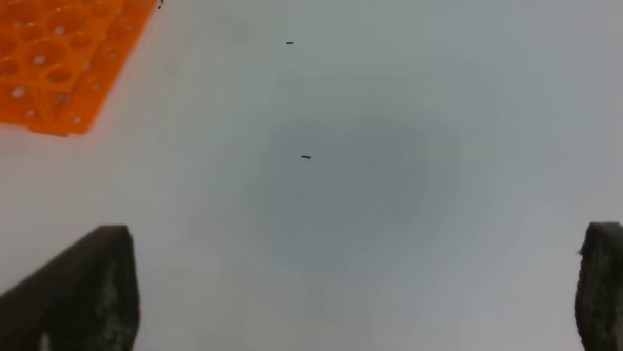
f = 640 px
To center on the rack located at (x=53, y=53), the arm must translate left.
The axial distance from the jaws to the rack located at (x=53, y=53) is 0.352 m.
